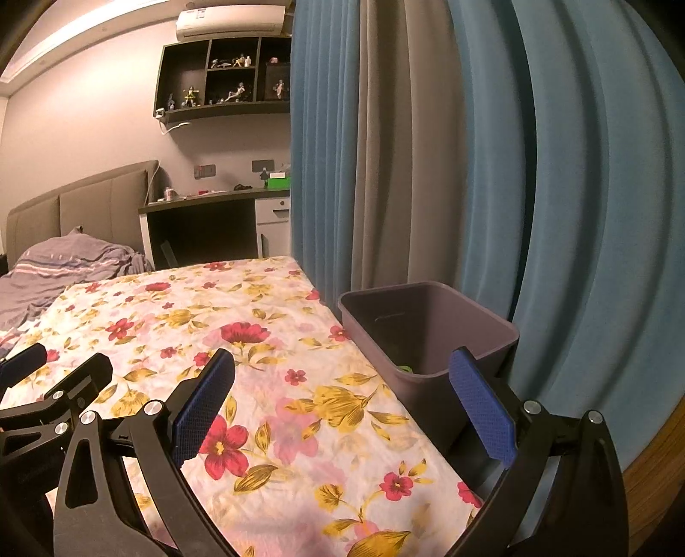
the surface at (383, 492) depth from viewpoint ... 17.2 cm.
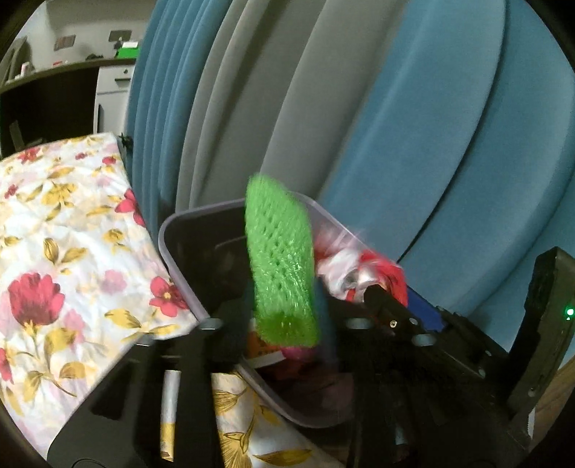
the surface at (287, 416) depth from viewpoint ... 10.6 cm.
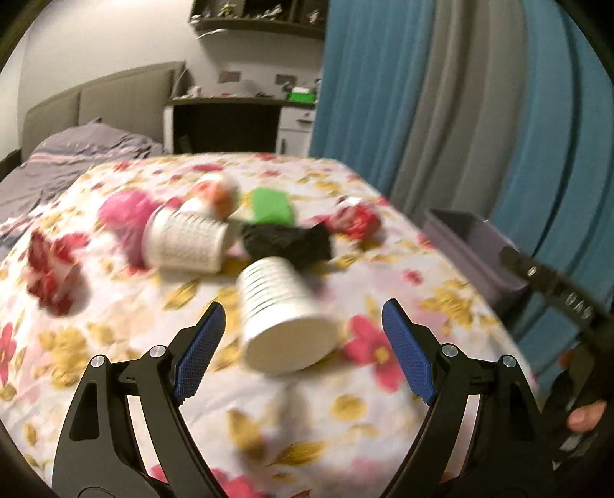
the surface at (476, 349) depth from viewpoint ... 19.0 cm.
